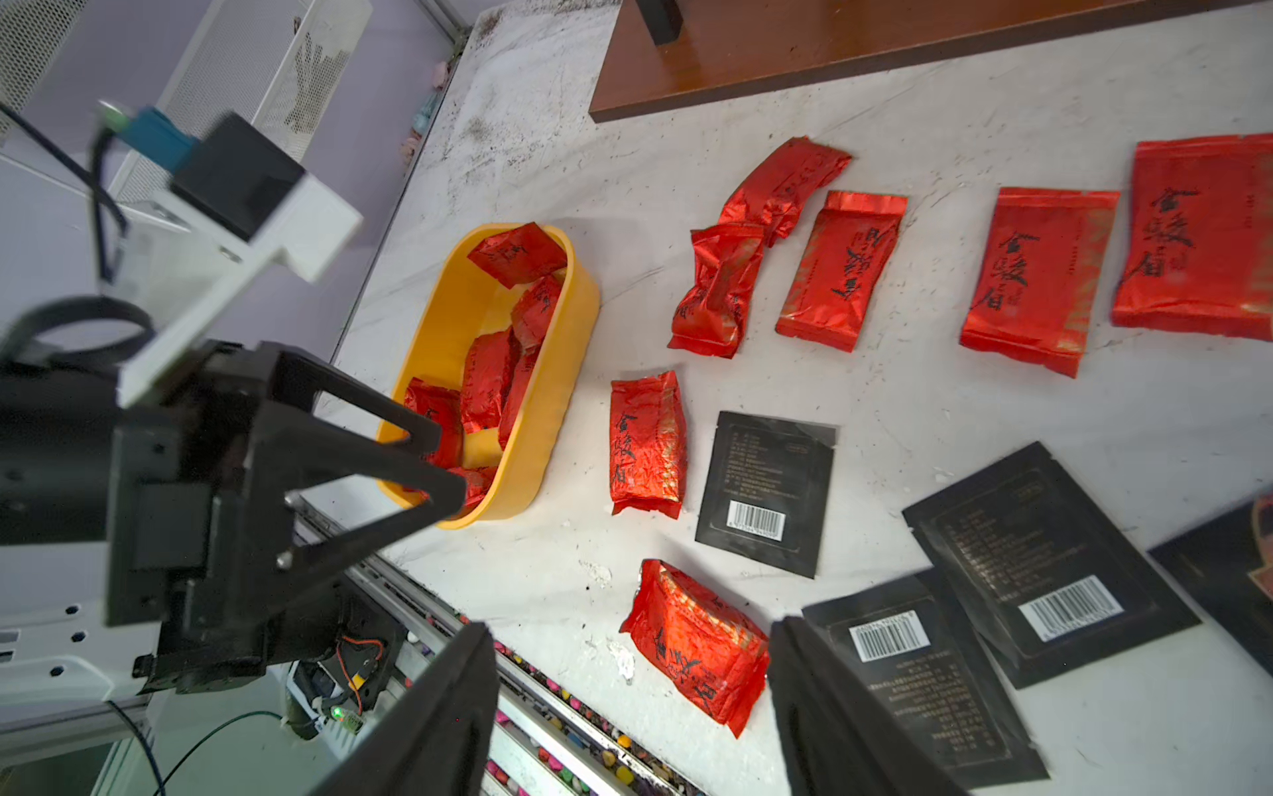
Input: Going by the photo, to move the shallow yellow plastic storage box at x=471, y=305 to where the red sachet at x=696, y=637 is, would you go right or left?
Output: right
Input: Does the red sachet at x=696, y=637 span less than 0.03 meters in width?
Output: nope
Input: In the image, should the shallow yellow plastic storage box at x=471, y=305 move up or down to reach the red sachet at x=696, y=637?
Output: down
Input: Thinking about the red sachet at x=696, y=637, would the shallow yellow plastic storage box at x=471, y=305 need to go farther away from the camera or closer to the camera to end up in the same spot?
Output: closer
